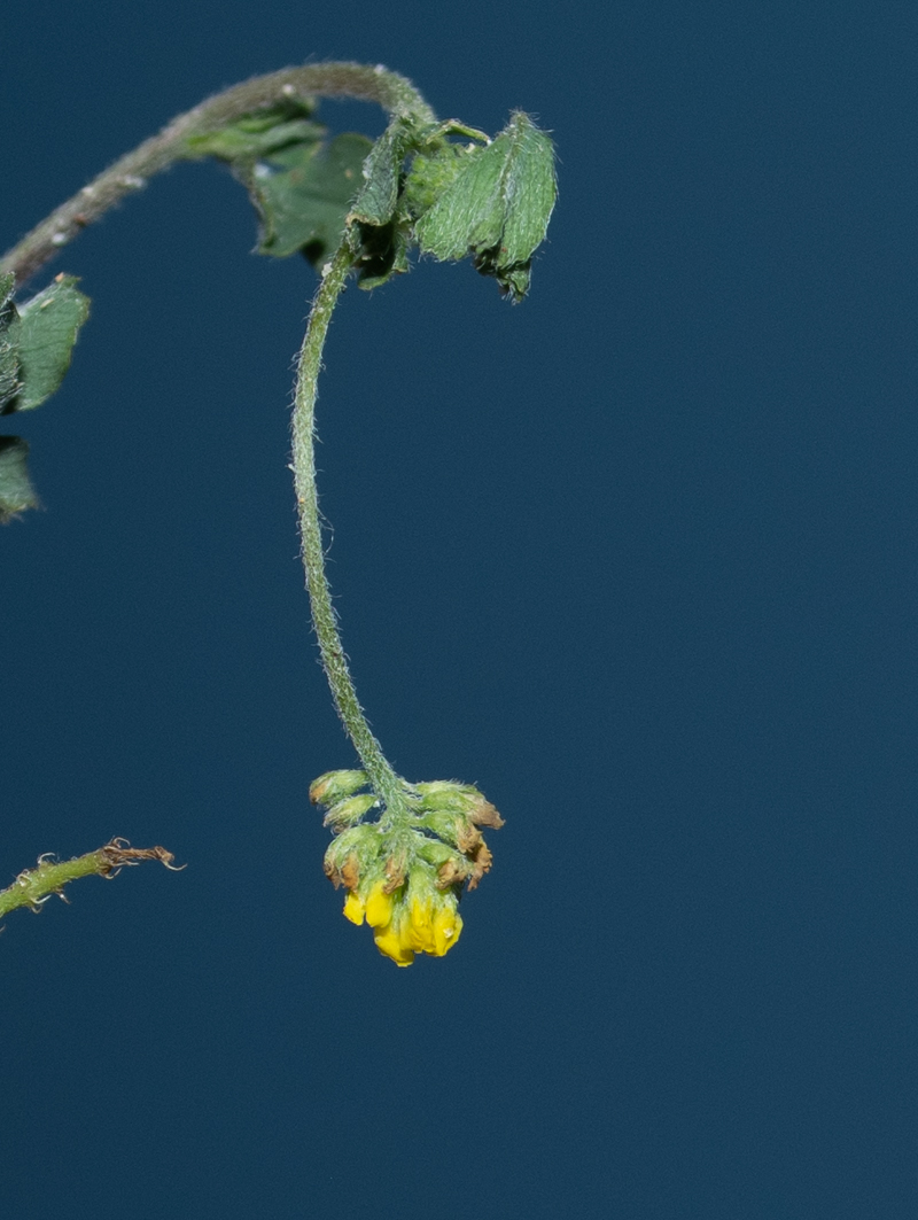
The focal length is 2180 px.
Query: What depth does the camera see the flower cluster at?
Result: 80 millimeters
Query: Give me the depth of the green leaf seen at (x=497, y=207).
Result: 80 millimeters
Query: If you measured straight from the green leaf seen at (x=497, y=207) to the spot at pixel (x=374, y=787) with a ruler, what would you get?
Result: 22 millimeters
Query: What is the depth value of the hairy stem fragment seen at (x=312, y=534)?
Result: 78 millimeters
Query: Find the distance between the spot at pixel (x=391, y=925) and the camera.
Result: 81 millimeters
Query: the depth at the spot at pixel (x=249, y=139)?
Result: 94 millimeters
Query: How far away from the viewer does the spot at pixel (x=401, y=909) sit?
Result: 81 millimeters
